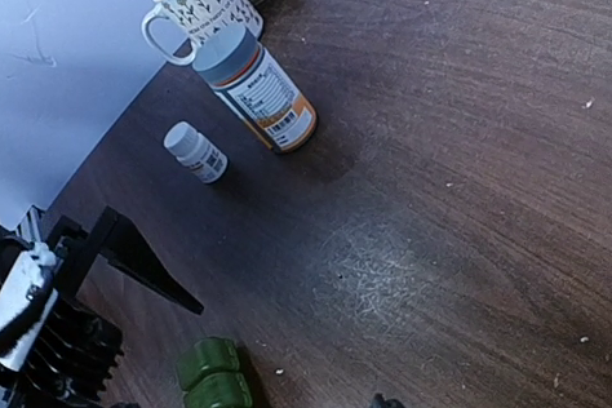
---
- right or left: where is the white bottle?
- left
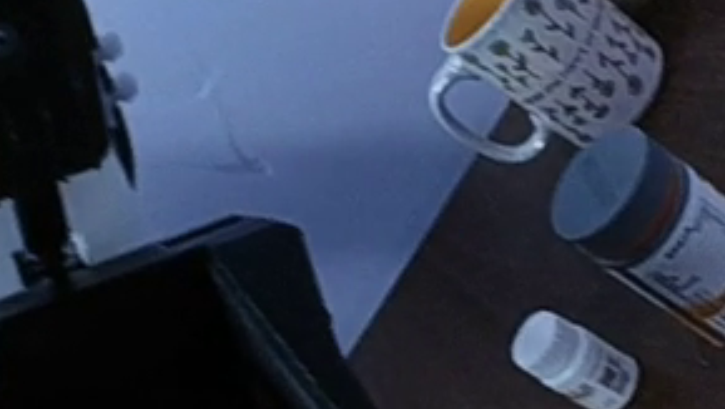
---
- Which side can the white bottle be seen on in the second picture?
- right
